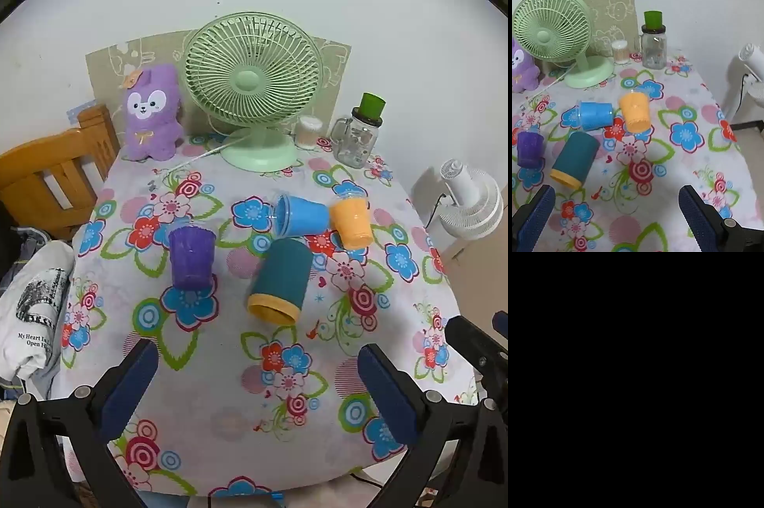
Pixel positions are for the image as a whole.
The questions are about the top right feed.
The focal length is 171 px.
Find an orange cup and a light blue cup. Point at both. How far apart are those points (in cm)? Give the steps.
Orange cup: at (636, 111), depth: about 35.0 cm
Light blue cup: at (596, 115), depth: about 36.7 cm
Offset across the image: about 8.4 cm
Depth offset = 36.7 - 35.0 = 1.7 cm
Total distance = sqrt(offset across the image^2 + depth offset^2) = sqrt(8.4^2 + 1.7^2) = 8.6 cm
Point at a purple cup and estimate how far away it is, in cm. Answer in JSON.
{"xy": [530, 149], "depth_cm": 34.8}
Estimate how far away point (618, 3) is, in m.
0.43
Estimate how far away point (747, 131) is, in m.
1.10
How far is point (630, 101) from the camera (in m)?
0.36
